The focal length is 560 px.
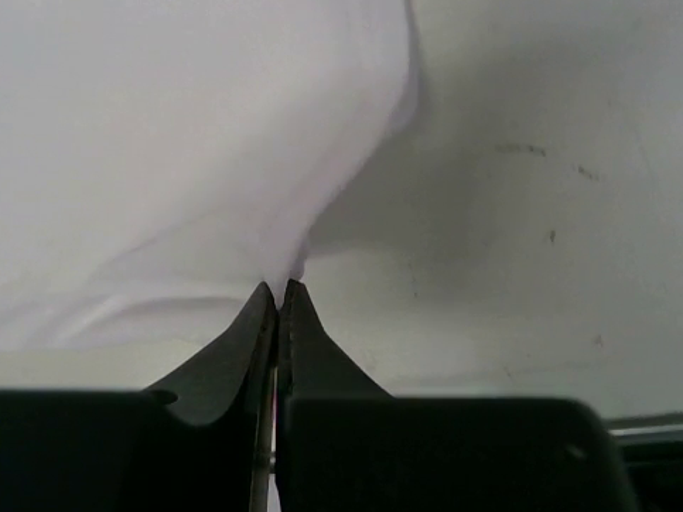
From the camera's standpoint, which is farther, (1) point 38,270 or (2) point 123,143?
(1) point 38,270

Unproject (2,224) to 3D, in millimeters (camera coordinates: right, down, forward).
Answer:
(-140, -13, 218)

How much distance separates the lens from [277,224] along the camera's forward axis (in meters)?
0.203

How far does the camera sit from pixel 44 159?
0.196 meters

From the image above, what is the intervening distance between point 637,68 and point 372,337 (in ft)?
0.445

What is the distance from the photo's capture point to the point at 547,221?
19.2 cm

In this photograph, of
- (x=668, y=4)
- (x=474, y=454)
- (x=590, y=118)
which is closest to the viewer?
(x=474, y=454)

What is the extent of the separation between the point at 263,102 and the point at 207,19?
30mm

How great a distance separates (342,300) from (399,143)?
0.237ft

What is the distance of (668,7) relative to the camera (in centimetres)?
14.7

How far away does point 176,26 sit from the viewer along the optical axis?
161 millimetres

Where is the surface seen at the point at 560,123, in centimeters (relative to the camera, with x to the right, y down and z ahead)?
(6.6, -4.0, 17.0)

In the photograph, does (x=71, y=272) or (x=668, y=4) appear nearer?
(x=668, y=4)

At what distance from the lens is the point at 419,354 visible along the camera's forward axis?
0.780 ft

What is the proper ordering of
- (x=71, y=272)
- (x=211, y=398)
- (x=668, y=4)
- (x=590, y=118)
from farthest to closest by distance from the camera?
(x=71, y=272) > (x=590, y=118) > (x=668, y=4) > (x=211, y=398)

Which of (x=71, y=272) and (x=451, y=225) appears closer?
(x=451, y=225)

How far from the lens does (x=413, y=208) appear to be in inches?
7.62

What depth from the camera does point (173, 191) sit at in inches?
7.85

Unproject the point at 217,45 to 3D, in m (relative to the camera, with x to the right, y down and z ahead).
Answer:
(-0.038, -0.064, 0.164)

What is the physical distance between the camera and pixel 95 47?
6.61 inches

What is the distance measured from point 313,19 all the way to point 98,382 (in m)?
0.214

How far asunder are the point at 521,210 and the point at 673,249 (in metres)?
0.054
